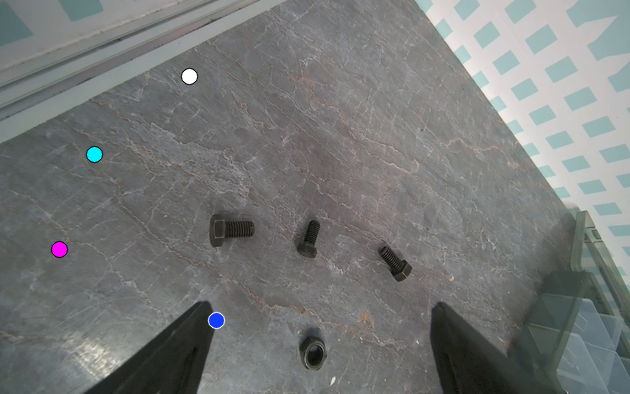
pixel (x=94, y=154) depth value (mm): 168
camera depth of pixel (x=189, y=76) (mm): 210
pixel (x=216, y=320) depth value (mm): 176
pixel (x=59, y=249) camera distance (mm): 150
